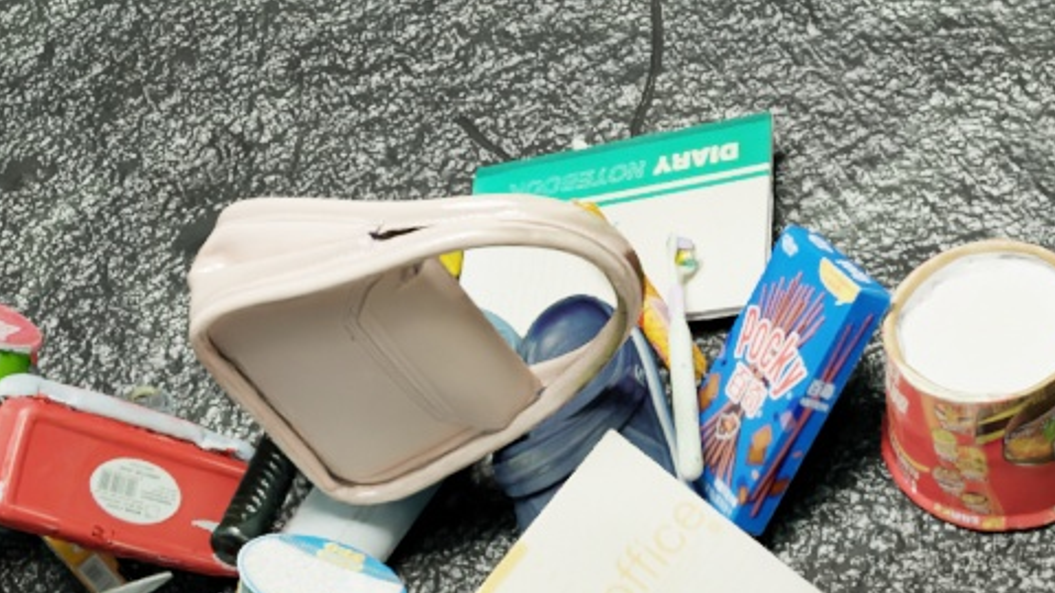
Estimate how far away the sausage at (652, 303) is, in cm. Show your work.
Edge pixels: (575, 200), (698, 378)
Physical span parallel to the image plane ≈ 13.3 cm
Span in the image = sqrt((698 - 575)^2 + (378 - 200)^2) = 216 px
Focal length ≈ 2020 px
Distance from the camera = focal length * physical span / span in the image = 2020 * 13.3 / 216 = 124.4 cm
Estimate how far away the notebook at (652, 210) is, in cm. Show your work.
Edge pixels: (462, 259), (773, 241)
Physical span parallel to the image plane ≈ 20.0 cm
Span in the image = sqrt((773 - 462)^2 + (259 - 241)^2) = 312 px
Distance from the camera = focal length * physical span / span in the image = 2020 * 20.0 / 312 = 129.5 cm
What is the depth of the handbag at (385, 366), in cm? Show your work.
Edge pixels: (189, 317), (639, 317)
Physical span parallel to the image plane ≈ 24.5 cm
Span in the image = 639 - 189 = 450 px
Distance from the camera = focal length * physical span / span in the image = 2020 * 24.5 / 450 = 110.0 cm
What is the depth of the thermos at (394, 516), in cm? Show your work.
Edge pixels: (316, 537), (520, 334)
Physical span parallel to the image plane ≈ 17.6 cm
Span in the image = sqrt((520 - 316)^2 + (537 - 334)^2) = 288 px
Distance from the camera = focal length * physical span / span in the image = 2020 * 17.6 / 288 = 123.4 cm
